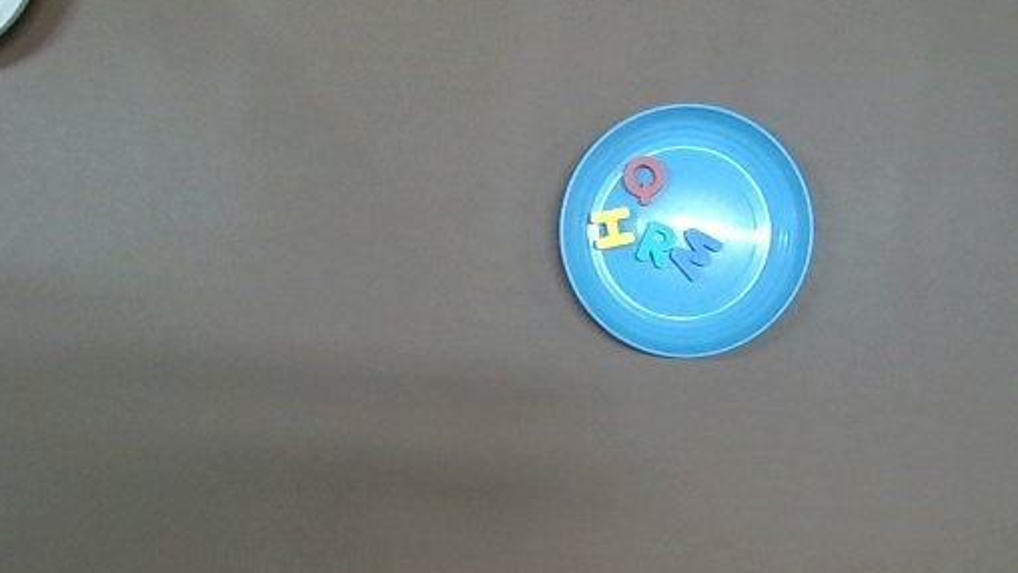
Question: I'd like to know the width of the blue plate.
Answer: My estimate is 7.8 inches.

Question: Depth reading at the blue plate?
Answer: The blue plate sits about 24.5 inches away.

